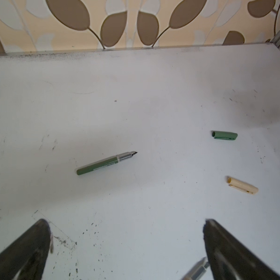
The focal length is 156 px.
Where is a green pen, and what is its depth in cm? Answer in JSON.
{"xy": [97, 167], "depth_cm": 29.9}
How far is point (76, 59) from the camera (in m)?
0.432
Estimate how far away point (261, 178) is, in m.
0.335
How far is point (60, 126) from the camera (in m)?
0.337
